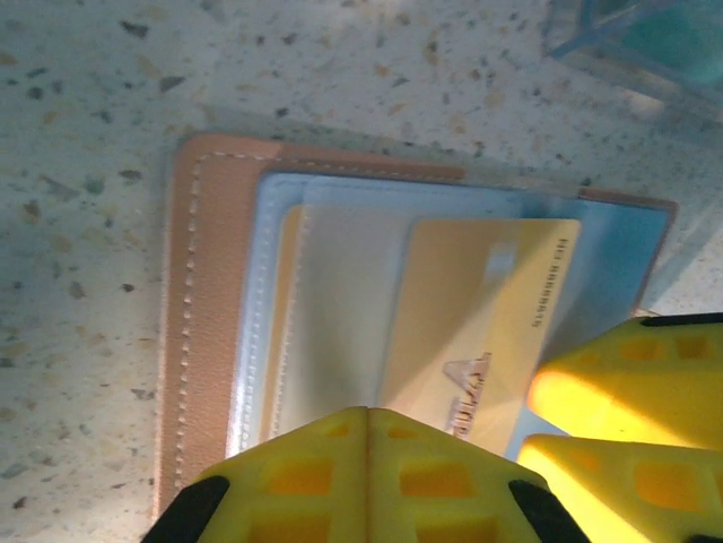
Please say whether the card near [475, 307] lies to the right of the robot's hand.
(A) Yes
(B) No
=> (A)
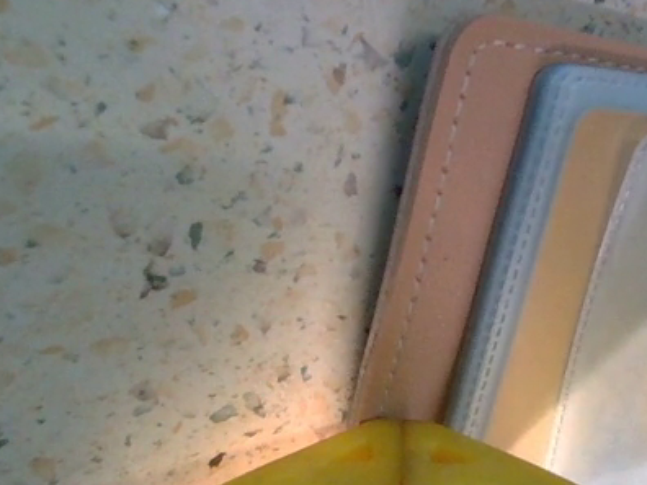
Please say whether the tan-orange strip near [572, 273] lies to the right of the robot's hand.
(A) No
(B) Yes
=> (B)
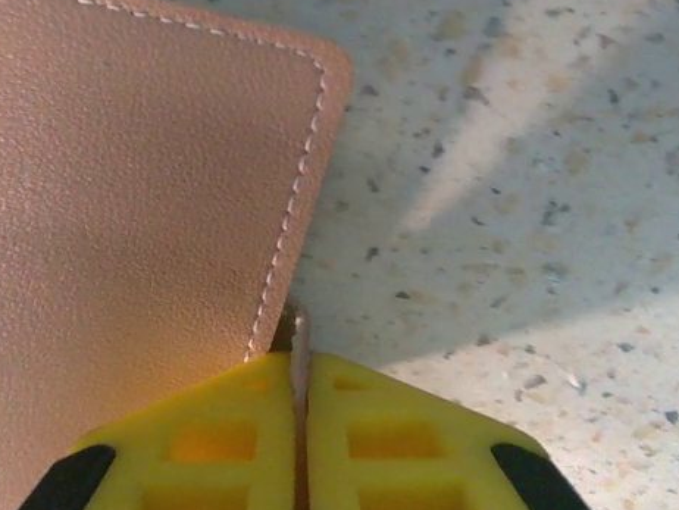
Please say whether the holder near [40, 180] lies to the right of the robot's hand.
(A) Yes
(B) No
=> (B)
